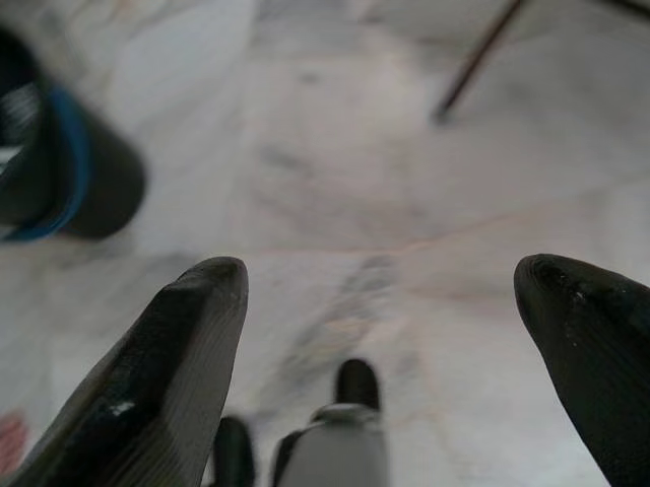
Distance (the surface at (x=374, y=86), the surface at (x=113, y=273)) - 0.620 meters
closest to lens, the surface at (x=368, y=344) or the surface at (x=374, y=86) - The surface at (x=368, y=344)
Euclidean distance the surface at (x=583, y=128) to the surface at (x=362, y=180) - 0.472 meters
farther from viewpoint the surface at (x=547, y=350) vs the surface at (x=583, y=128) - The surface at (x=583, y=128)
